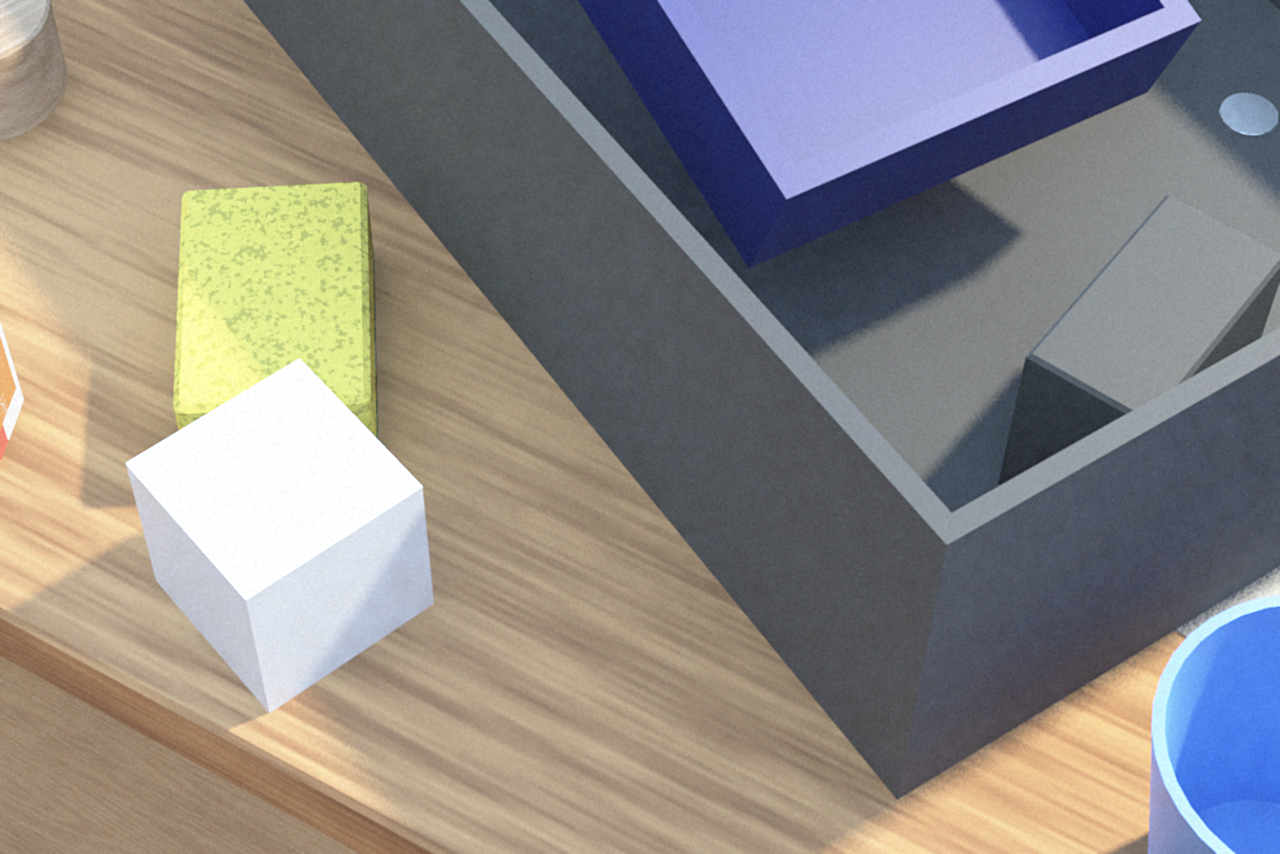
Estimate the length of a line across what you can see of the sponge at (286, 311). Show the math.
Actual size ≈ 5.7 cm
Endpoints: (177, 311), (374, 311)
Apparent size = 374 - 177 = 197 px
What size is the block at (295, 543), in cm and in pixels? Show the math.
Actual size ≈ 7.9 cm
Endpoints: (209, 413), (365, 648)
Apparent size = √((365 - 209)² + (648 - 413)²) = 282 px
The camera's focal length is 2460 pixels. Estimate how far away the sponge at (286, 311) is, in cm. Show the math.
Distance from the camera = focal length · actual size / apparent size = 2460 · 5.7 / 197 = 71.2 cm
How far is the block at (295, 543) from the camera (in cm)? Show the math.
Distance from the camera = focal length · actual size / apparent size = 2460 · 7.9 / 282 = 68.9 cm
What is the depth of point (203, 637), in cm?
68.8
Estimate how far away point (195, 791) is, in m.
1.335
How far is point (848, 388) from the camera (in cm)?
74.0
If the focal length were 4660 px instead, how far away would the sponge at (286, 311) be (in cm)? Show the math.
Distance from the camera = focal length · actual size / apparent size = 4660 · 5.7 / 197 = 134.8 cm
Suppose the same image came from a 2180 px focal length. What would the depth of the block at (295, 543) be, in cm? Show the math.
Distance from the camera = focal length · actual size / apparent size = 2180 · 7.9 / 282 = 61.1 cm
